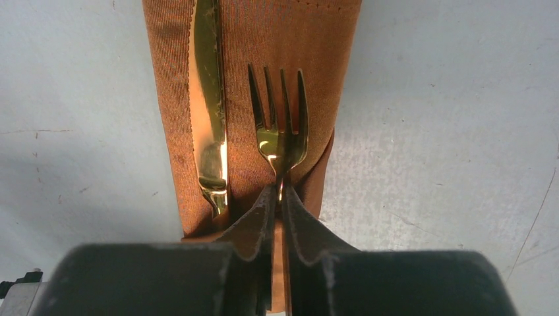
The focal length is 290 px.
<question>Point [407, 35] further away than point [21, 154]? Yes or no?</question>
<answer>no</answer>
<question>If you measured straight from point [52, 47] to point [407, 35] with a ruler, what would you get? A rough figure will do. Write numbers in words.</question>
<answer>seventeen centimetres</answer>
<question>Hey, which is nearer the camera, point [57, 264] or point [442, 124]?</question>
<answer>point [442, 124]</answer>
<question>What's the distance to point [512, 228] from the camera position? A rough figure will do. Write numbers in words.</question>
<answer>sixteen centimetres</answer>
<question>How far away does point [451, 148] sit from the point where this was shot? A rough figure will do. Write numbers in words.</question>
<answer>fourteen centimetres</answer>
